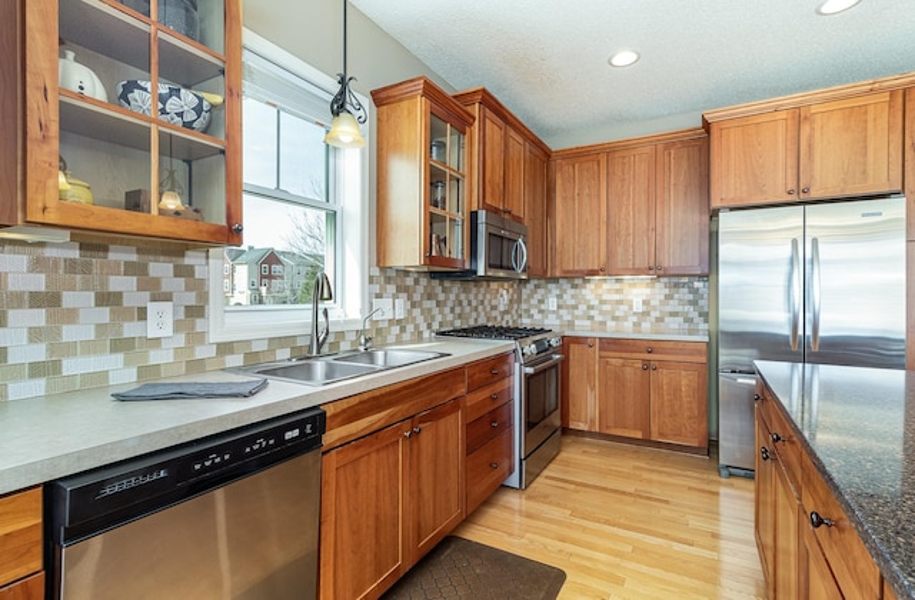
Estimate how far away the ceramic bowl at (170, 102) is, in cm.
133.2
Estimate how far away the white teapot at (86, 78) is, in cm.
113.9
